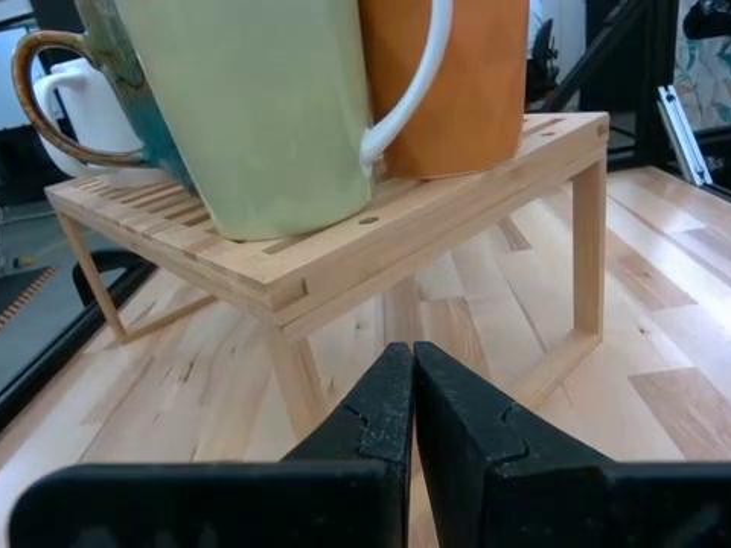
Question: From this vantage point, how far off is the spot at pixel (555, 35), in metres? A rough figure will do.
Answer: roughly 3.43 m

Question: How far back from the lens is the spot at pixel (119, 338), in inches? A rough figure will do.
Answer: roughly 20 in

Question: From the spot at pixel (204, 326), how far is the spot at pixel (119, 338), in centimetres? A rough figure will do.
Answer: roughly 9 cm

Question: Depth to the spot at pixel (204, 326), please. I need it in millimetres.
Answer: roughly 520 mm

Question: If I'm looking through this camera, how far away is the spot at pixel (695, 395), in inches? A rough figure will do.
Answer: roughly 12 in

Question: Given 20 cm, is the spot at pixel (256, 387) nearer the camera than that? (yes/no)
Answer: no

